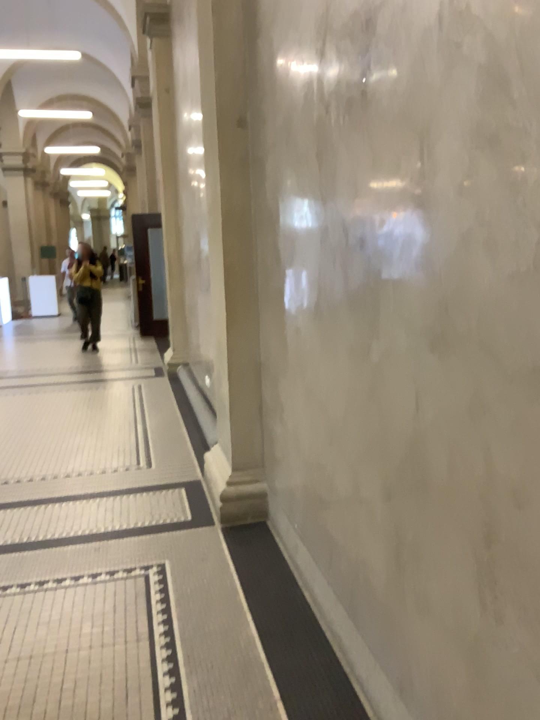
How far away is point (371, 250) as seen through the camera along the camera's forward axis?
1.74 metres

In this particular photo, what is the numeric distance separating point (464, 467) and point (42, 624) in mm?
2013

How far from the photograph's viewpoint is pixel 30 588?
2789 millimetres

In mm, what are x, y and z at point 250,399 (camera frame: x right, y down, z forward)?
(-114, 228, 3320)

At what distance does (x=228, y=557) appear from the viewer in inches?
119

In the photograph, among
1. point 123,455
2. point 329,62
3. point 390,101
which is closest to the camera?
point 390,101

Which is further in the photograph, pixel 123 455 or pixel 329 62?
pixel 123 455

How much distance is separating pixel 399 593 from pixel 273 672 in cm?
77

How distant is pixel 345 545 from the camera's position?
2.13 metres

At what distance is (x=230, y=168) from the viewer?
10.7 feet

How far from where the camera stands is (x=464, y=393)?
4.26 feet

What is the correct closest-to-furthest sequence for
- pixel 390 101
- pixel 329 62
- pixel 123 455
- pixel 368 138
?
pixel 390 101 < pixel 368 138 < pixel 329 62 < pixel 123 455

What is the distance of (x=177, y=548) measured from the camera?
10.3 feet

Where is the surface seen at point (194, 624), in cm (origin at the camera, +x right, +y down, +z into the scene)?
(-32, 110, 249)

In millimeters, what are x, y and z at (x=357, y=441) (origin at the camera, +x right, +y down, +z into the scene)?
(279, 271, 1956)

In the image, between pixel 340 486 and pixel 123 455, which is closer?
pixel 340 486

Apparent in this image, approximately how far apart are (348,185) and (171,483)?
2677 millimetres

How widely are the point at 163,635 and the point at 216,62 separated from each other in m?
2.85

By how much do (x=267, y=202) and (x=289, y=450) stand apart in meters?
1.17

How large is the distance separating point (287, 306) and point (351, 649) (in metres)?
1.38

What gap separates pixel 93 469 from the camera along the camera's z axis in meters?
4.29

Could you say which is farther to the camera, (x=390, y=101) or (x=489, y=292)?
(x=390, y=101)

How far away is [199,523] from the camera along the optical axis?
3.41 metres
